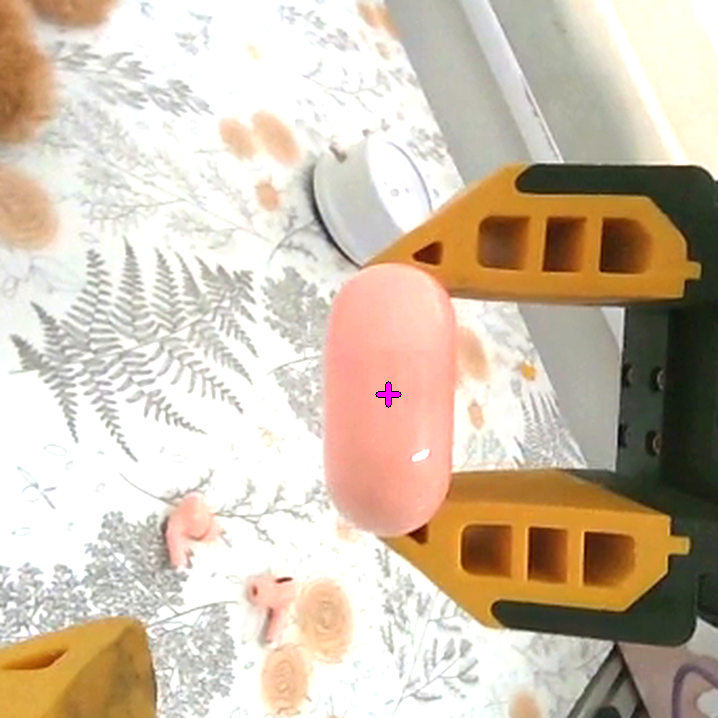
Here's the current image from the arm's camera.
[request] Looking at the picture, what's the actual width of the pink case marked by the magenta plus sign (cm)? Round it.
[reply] 2 cm
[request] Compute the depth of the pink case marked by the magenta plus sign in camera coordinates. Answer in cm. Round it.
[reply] 12 cm
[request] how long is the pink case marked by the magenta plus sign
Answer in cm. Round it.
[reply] 4 cm
